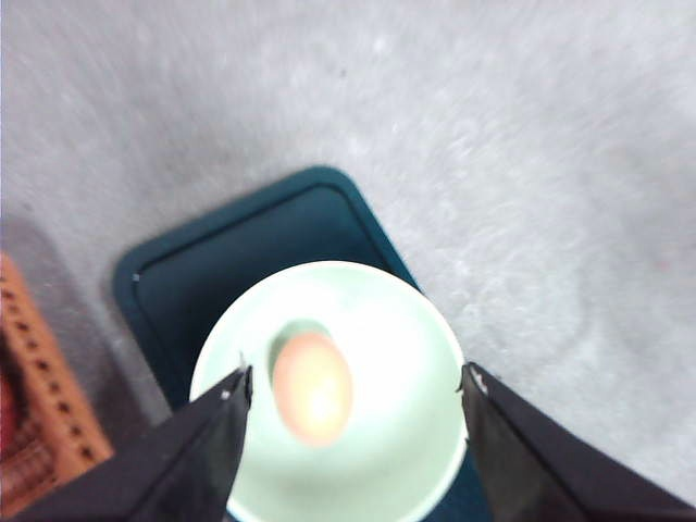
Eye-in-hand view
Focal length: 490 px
Would you mind estimating how wide the egg at pixel (x=312, y=385) is? (in cm) Round it. Just the number.
Answer: 4
How far away does the egg at pixel (x=312, y=385) sit from the point where this was shot? (in cm) Round it. Just the number.
Answer: 27
